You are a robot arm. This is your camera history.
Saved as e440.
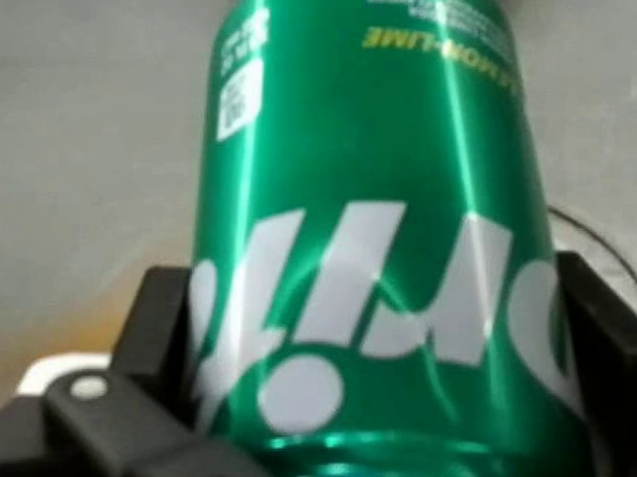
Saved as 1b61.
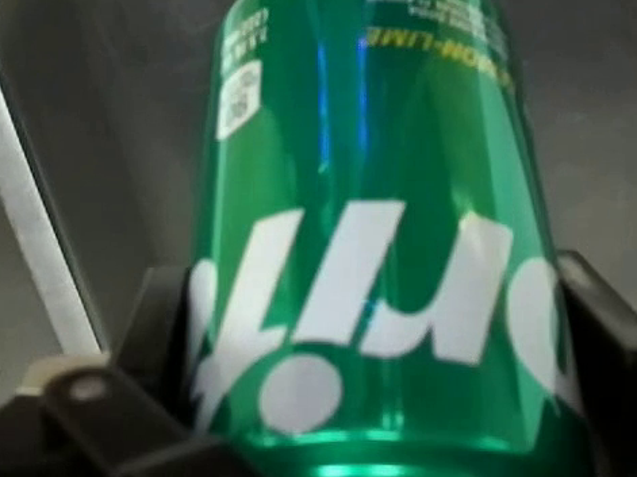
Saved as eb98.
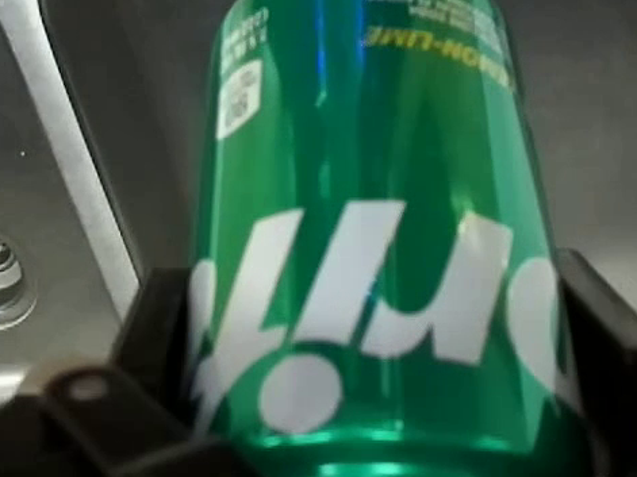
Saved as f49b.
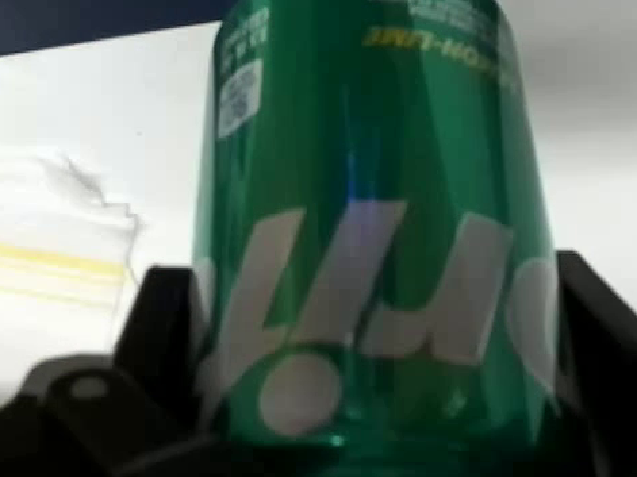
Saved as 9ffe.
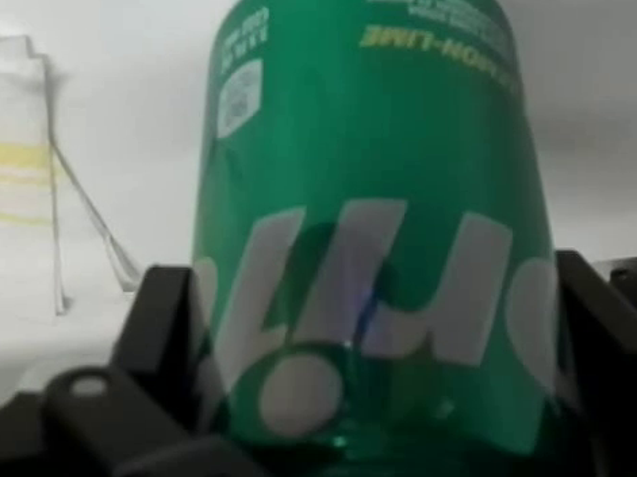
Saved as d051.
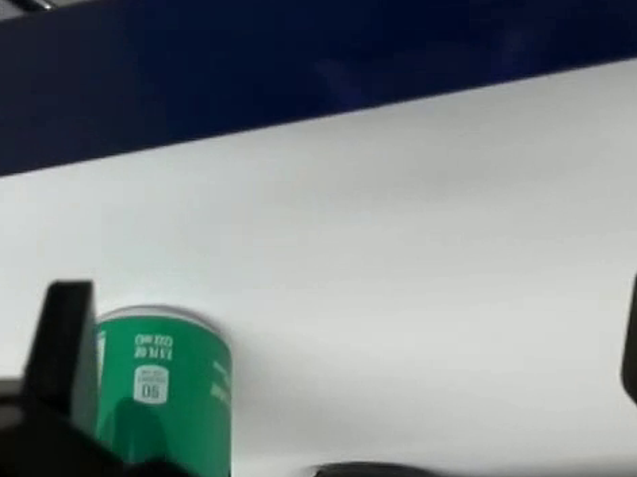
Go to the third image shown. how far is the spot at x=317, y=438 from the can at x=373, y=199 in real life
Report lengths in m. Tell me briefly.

Best guess: 0.033 m.

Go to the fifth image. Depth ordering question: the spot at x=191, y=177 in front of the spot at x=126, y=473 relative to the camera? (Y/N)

N

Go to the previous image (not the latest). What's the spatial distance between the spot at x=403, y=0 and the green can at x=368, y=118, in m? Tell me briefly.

Close to 0.027 m.

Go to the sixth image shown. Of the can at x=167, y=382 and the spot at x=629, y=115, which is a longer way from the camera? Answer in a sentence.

I think the can at x=167, y=382.

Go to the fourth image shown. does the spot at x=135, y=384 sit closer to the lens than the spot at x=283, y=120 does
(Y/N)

Y

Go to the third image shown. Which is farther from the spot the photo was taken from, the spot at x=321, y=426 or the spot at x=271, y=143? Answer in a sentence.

The spot at x=271, y=143 is the farther one.

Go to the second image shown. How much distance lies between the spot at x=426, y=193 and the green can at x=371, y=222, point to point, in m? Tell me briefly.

About 0.009 m, straight-line.

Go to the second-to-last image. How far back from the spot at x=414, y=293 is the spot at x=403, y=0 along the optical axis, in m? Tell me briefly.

Around 0.032 m deeper.

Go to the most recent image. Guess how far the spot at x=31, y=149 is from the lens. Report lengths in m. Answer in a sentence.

That's 0.283 m.

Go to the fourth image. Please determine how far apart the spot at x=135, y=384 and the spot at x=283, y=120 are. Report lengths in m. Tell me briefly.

Straight line: 0.048 m.

